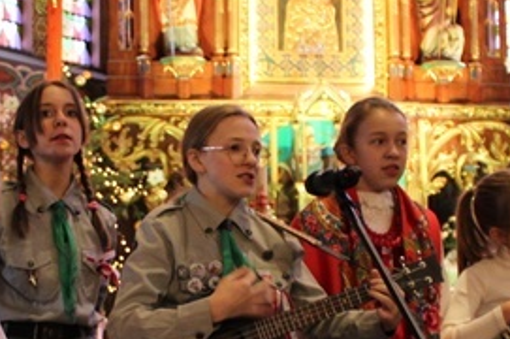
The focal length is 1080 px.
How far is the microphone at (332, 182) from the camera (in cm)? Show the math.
Opposite edges: (304, 185), (361, 174)
Real span across the view ≈ 12.3 cm
Span in the image = √((361 - 304)² + (185 - 174)²) = 58 px
Depth = focal length · real span / span in the image = 1080 · 12.3 / 58 = 229.0 cm
